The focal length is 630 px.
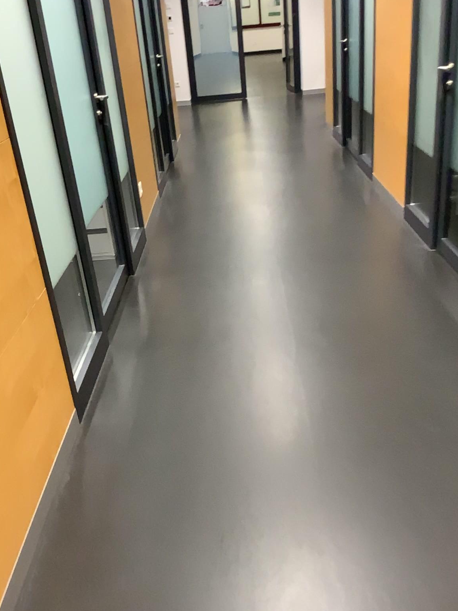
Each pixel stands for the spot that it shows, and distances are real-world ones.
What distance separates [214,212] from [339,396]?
2.68 m

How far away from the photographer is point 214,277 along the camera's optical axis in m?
3.67

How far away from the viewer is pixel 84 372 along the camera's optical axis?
2653 mm

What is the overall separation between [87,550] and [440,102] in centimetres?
284

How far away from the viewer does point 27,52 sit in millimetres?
2221

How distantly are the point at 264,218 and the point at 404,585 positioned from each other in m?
3.29

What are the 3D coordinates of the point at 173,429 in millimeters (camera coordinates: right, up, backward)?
(-208, -460, -2342)

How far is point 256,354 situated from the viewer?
2788mm

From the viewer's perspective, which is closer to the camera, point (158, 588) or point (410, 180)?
point (158, 588)

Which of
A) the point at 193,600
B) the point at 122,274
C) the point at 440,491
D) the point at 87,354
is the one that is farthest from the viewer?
the point at 122,274

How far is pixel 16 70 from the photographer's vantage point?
2127 millimetres

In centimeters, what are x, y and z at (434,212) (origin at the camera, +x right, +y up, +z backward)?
(120, 54, -366)

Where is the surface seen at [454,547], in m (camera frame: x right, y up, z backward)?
(0.62, -0.67, -1.70)

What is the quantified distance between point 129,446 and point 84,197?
1.58 m

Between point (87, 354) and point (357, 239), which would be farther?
point (357, 239)

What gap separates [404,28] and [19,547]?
12.1ft

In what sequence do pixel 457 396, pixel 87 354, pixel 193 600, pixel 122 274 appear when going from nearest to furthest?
pixel 193 600 → pixel 457 396 → pixel 87 354 → pixel 122 274

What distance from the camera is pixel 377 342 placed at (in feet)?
9.13

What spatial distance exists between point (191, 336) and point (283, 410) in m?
0.77

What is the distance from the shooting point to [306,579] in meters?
1.65

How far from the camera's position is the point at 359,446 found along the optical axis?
2.15m

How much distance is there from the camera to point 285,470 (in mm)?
2074

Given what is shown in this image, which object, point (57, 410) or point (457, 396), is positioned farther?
point (457, 396)
